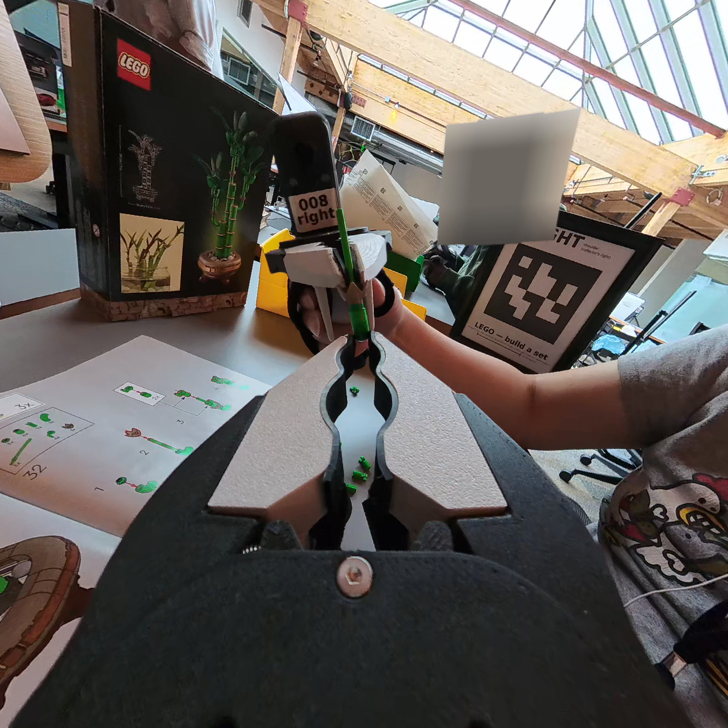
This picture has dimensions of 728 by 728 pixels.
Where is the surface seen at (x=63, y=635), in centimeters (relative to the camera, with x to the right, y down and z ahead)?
(-13.9, 12.5, 14.1)

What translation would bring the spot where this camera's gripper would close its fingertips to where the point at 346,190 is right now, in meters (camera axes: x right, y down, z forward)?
(-0.043, -0.412, 0.600)

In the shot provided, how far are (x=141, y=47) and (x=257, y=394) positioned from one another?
12.35 inches

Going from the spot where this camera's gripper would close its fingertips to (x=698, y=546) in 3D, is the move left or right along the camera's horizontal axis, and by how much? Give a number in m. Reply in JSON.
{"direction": "right", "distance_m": 0.263}

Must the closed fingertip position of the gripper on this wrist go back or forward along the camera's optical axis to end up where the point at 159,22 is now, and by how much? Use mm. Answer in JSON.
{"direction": "forward", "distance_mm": 816}

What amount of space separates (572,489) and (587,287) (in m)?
1.583

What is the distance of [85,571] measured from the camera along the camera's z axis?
0.160 m

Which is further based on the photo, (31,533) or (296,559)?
(31,533)

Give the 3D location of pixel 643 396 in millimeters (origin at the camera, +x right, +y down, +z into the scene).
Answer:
(293, 34, 321)

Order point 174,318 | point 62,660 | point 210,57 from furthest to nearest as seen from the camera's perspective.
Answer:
point 210,57 > point 174,318 > point 62,660

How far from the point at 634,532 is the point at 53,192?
3609 millimetres

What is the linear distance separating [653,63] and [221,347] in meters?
7.825

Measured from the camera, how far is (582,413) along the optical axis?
0.354 meters

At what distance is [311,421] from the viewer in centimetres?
8.6

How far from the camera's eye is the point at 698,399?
0.289 meters

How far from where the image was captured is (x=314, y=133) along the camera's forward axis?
0.223m

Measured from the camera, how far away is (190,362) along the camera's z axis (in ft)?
1.108

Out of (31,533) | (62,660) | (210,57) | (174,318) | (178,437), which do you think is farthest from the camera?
(210,57)

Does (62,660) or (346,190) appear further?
(346,190)

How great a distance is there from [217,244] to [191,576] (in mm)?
428

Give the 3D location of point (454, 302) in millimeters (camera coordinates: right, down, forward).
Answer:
(305, -208, 1033)

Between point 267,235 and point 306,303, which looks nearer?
point 306,303

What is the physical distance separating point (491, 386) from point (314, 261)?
29.2 centimetres

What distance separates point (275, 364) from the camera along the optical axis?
1.295 ft

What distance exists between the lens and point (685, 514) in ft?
0.839

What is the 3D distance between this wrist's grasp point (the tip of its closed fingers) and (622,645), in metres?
0.127

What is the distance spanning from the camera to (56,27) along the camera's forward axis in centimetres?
317.0
